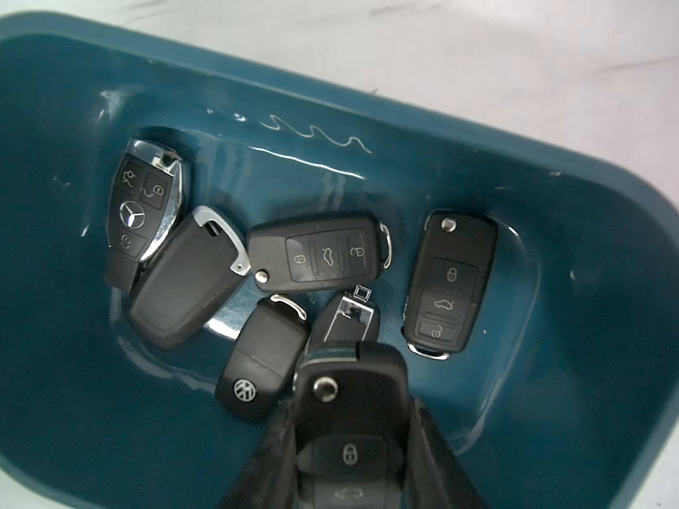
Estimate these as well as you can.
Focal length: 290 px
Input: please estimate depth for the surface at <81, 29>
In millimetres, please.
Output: Its depth is about 84 mm.
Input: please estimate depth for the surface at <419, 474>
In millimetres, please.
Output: Its depth is about 64 mm.
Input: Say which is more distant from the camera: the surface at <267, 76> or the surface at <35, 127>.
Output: The farther one is the surface at <35, 127>.
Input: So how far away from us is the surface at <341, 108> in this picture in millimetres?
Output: The surface at <341, 108> sits about 78 mm away.
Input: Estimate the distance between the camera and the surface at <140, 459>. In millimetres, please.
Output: It's roughly 136 mm from the lens.
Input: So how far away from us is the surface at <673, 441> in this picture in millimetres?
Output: The depth is 143 mm.
